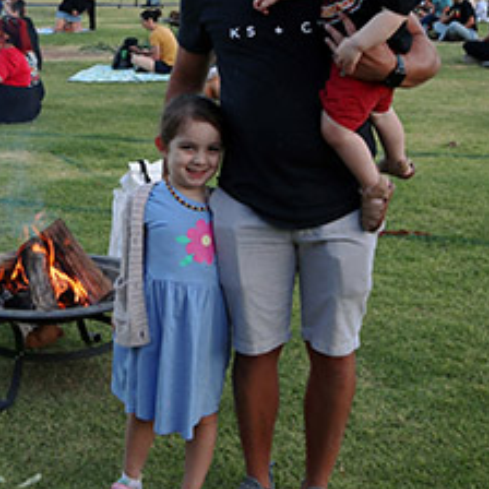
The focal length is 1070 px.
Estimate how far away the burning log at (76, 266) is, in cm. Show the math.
Endpoints: (47, 226), (105, 300)
Actual size ≈ 36.5 cm
Size in the image = √((105 - 47)² + (300 - 226)²) = 94 px
Distance = focal length × actual size / size in the image = 1070 × 36.5 / 94 = 415.5 cm
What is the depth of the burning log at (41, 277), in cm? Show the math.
Endpoints: (33, 237), (43, 311)
Actual size ≈ 28.2 cm
Size in the image = √((43 - 33)² + (311 - 237)²) = 75 px
Distance = focal length × actual size / size in the image = 1070 × 28.2 / 75 = 402.3 cm
